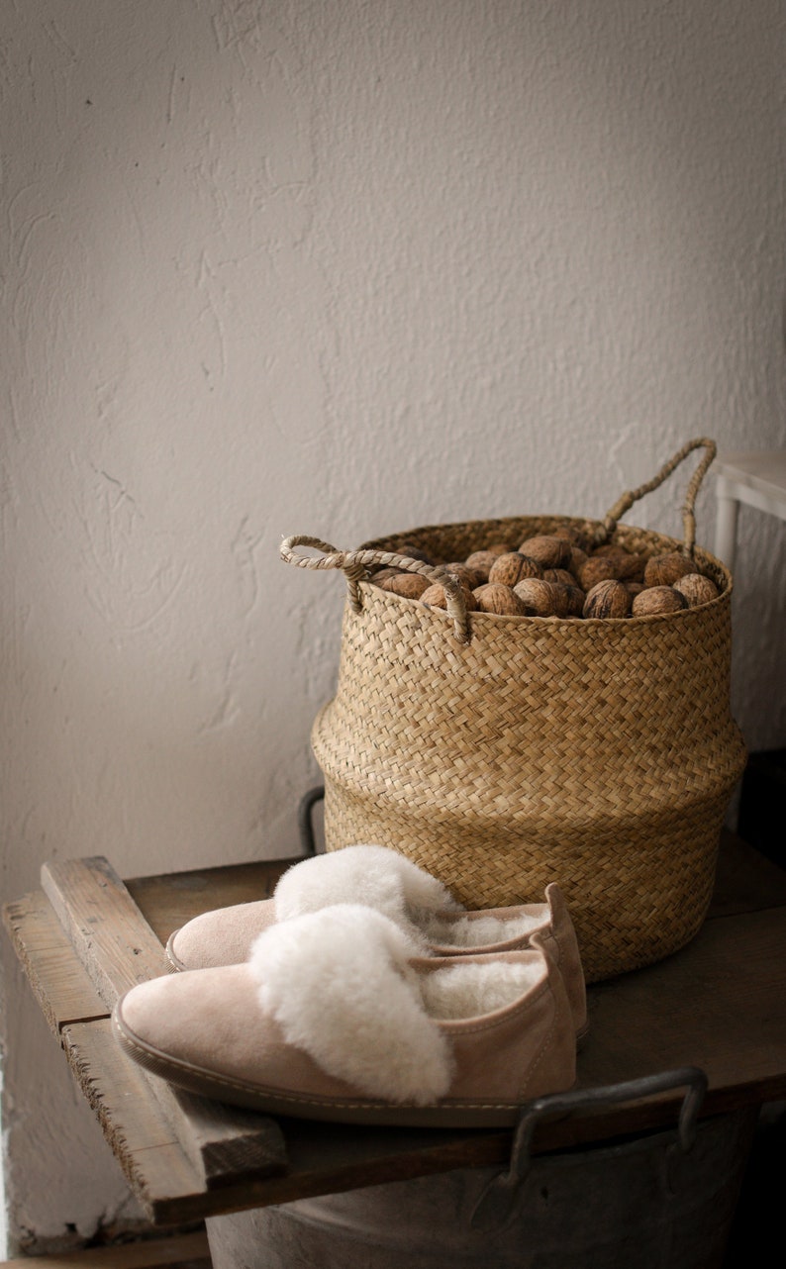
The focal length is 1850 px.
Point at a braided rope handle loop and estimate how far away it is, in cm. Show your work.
Pixel: (378, 557)
Endpoints: (282, 542), (465, 603)
Apparent size = √((465 - 282)² + (603 - 542)²) = 193 px
Real size ≈ 11.4 cm
Distance from the camera = focal length × real size / apparent size = 1850 × 11.4 / 193 = 109.3 cm
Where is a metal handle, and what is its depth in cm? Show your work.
Pixel: (564, 1104)
Endpoints: (470, 1219), (699, 1069)
Apparent size = √((699 - 470)² + (1219 - 1069)²) = 274 px
Real size ≈ 14.7 cm
Distance from the camera = focal length × real size / apparent size = 1850 × 14.7 / 274 = 99.3 cm
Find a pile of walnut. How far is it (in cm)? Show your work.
Pixel: (559, 580)
Endpoints: (371, 577), (714, 583)
Apparent size = √((714 - 371)² + (583 - 577)²) = 343 px
Real size ≈ 21.6 cm
Distance from the camera = focal length × real size / apparent size = 1850 × 21.6 / 343 = 116.5 cm
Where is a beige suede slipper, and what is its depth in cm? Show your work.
Pixel: (360, 1025)
Endpoints: (113, 1018), (574, 1033)
Apparent size = √((574 - 113)² + (1033 - 1018)²) = 461 px
Real size ≈ 24.2 cm
Distance from the camera = focal length × real size / apparent size = 1850 × 24.2 / 461 = 97.1 cm
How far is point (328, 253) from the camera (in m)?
1.27
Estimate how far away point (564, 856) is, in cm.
110.5
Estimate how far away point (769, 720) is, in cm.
149.1
